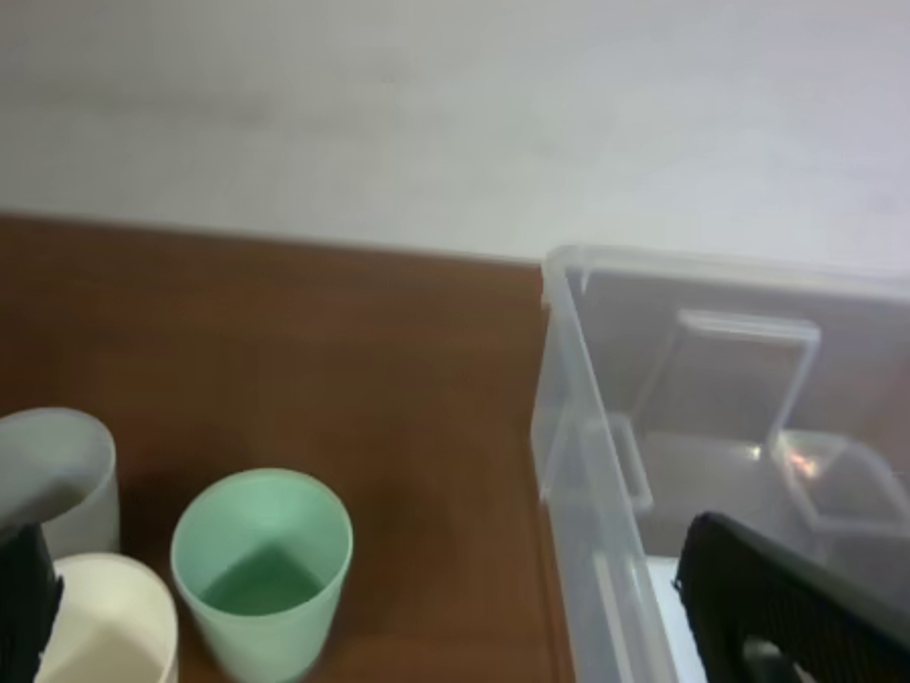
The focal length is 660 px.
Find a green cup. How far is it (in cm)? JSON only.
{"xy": [262, 548], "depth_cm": 34.3}
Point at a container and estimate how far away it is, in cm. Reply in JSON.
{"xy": [789, 398], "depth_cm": 43.9}
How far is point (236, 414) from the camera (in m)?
0.46
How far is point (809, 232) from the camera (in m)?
0.61
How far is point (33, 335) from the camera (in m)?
0.52
